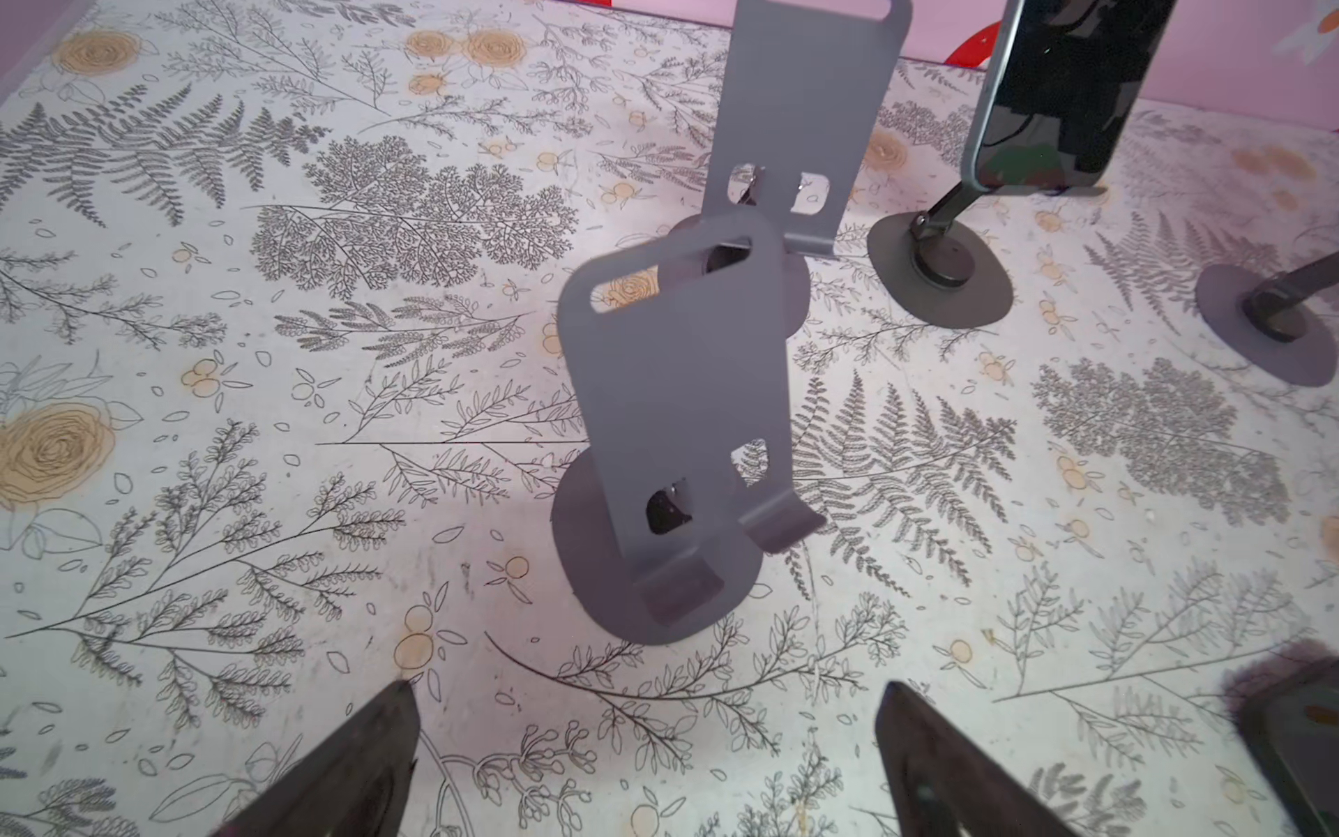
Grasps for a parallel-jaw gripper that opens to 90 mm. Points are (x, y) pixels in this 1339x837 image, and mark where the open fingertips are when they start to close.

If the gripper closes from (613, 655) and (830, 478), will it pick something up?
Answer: Yes

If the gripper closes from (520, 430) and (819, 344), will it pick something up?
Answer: Yes

